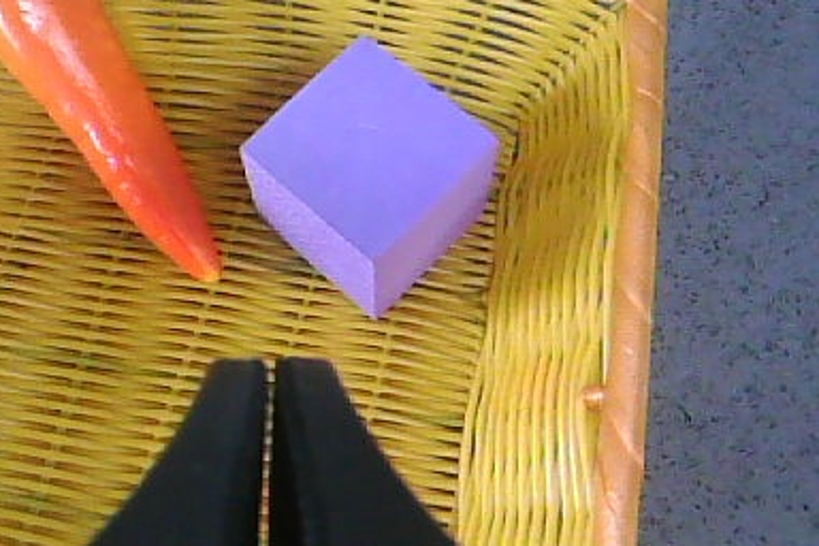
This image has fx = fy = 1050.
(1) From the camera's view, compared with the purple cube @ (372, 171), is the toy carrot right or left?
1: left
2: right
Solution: 1
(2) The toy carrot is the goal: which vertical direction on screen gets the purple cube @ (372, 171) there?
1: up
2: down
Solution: 1
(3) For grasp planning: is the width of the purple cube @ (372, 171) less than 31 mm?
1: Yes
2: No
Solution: 2
